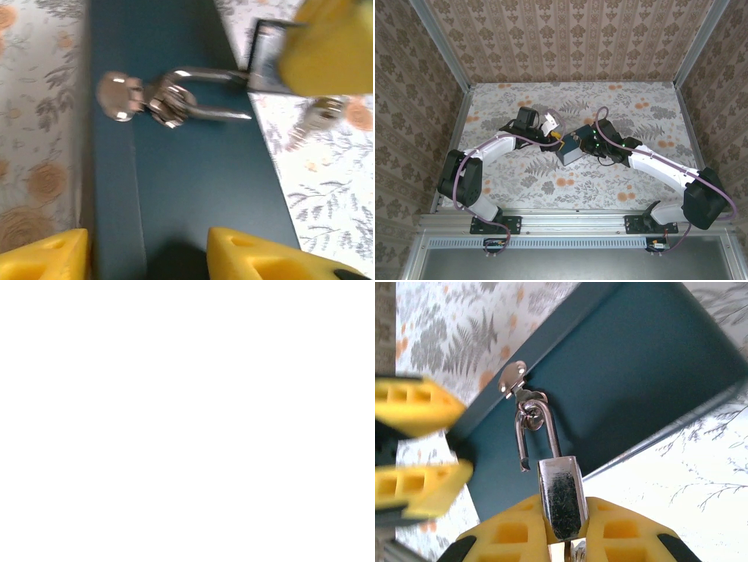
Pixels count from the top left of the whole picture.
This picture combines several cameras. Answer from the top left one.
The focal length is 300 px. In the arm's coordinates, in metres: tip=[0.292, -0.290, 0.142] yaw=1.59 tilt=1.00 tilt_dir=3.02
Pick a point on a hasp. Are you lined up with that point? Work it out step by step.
Hasp: at (117, 95)
Spot straight below the gripper: (149, 241)
Error right in the picture ~ -0.013 m
Error up in the picture ~ 0.050 m
Picture right, in the arm's axes = (cos(yaw), sin(yaw)) = (cos(1.59), sin(1.59)) = (-0.019, 1.000)
Picture up, in the arm's axes = (-sin(yaw), cos(yaw)) = (-1.000, -0.019)
Move = error right * picture right + error up * picture up = -0.013 * (-0.019, 1.000) + 0.050 * (-1.000, -0.019) = (-0.050, -0.014) m
Goal = tip + move = (0.292, -0.290) + (-0.050, -0.014) = (0.242, -0.304) m
Distance to move = sqrt((-0.050)**2 + (-0.014)**2) = 0.052 m
Lined up (within 0.02 m)? 0.052 >= 0.02, so no
